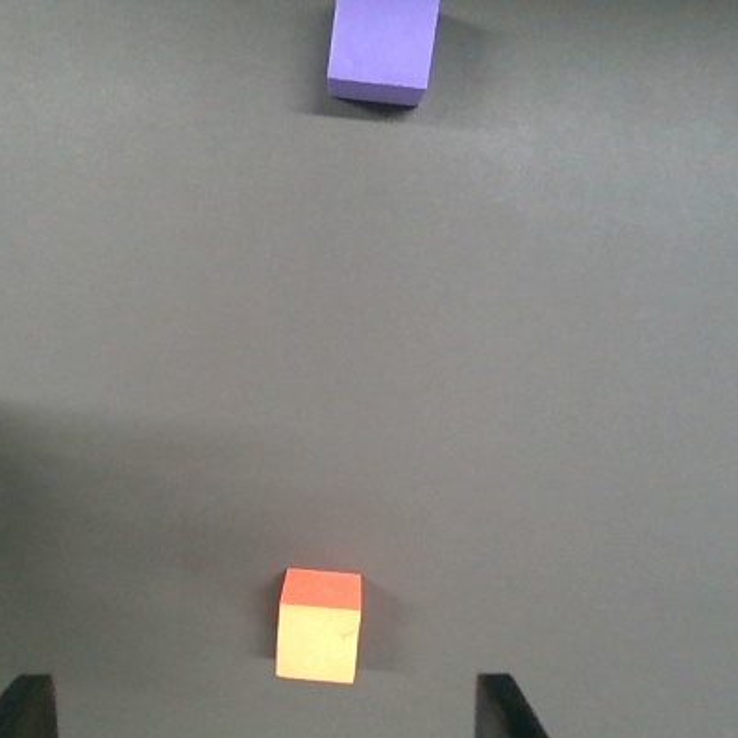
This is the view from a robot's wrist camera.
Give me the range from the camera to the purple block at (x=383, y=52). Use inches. 16.8 in
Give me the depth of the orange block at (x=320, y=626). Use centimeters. 52.6 cm
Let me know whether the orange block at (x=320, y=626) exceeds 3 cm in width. yes
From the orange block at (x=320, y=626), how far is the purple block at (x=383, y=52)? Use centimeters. 38.3 cm
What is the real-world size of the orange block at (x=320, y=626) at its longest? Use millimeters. 84 mm
